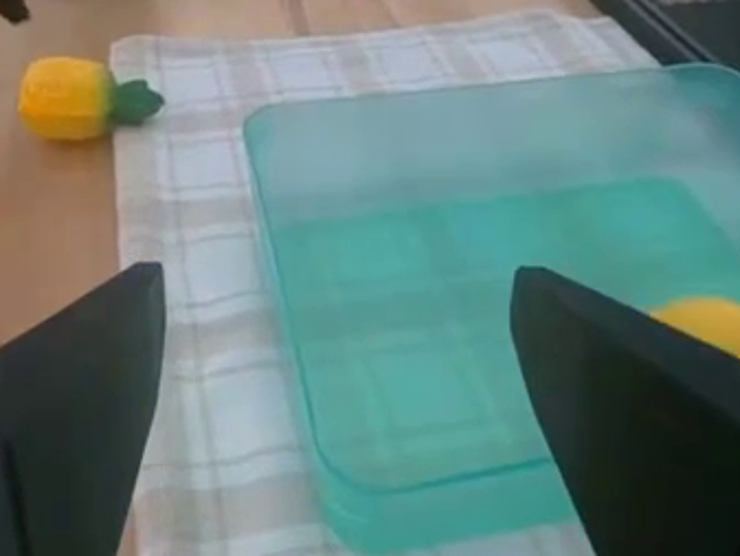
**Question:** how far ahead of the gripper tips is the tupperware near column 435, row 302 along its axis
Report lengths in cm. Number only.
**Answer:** 20.7

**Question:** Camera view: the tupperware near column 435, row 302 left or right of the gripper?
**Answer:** right

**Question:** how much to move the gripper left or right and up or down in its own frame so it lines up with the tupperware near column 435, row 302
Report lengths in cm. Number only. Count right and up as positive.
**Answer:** (6.5, -11.9)

